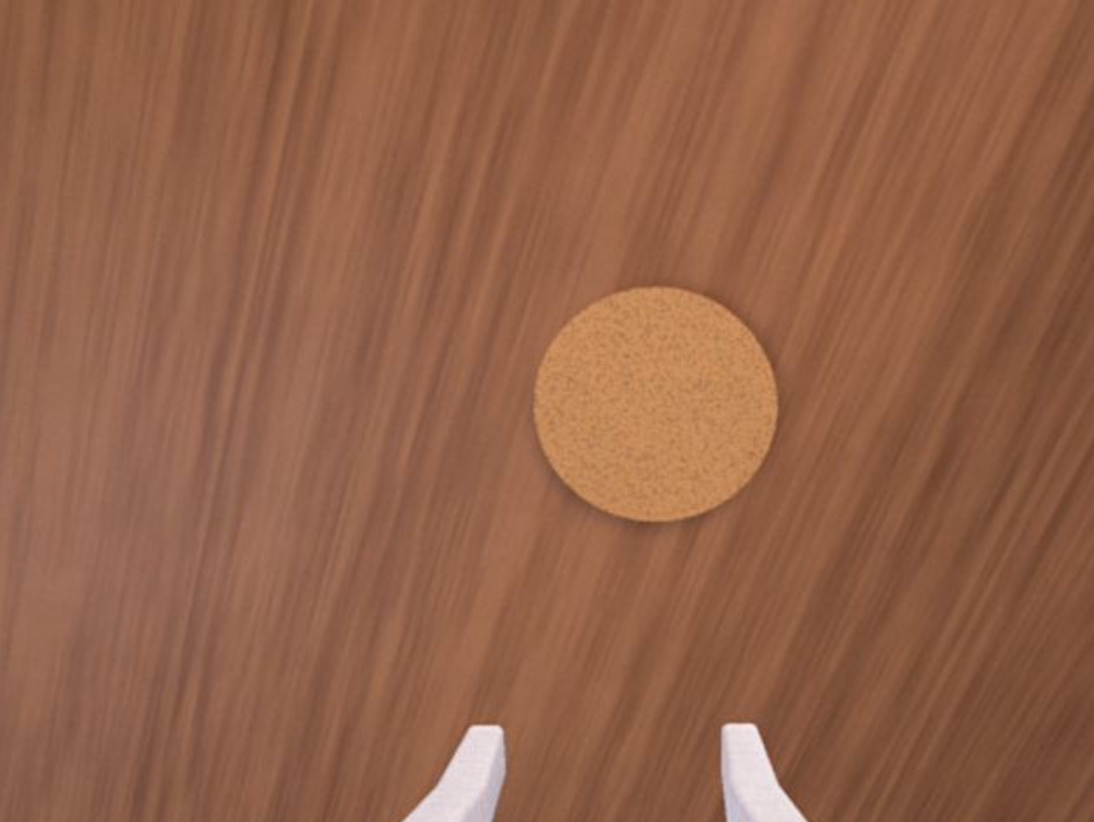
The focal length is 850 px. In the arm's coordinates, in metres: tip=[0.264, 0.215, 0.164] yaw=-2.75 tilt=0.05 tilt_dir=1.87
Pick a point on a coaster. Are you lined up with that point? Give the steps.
Coaster: pixel (656, 404)
Going straight down, the gripper lands at: (643, 409)
Gap right in the image ≈ 0.005 m
Gap up in the image ≈ 0.002 m
Image right, in the arm's axes = (cos(yaw), sin(yaw)) = (cos(-2.75), sin(-2.75)) = (-0.924, -0.382)
Image up, in the arm's axes = (-sin(yaw), cos(yaw)) = (0.382, -0.924)
Move = gap right · image right + gap up · image up = 0.005 · (-0.924, -0.382) + 0.002 · (0.382, -0.924) = (-0.004, -0.004) m
Goal = tip + move = (0.264, 0.215) + (-0.004, -0.004) = (0.260, 0.211) m
Distance to move = √((-0.004)² + (-0.004)²) = 0.006 m
Lined up (within 0.02 m)? 0.006 < 0.02, so yes
